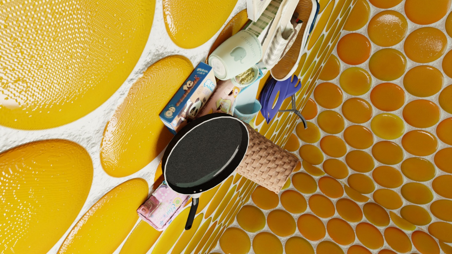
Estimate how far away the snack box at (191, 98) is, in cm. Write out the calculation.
Opposite edges: (212, 68), (166, 127)
Physical size ≈ 16.1 cm
Size in pixels = √((212 - 166)² + (127 - 68)²) = 75 px
Focal length ≈ 320 px
Depth = focal length · physical size / size in pixels = 320 · 16.1 / 75 = 68.7 cm
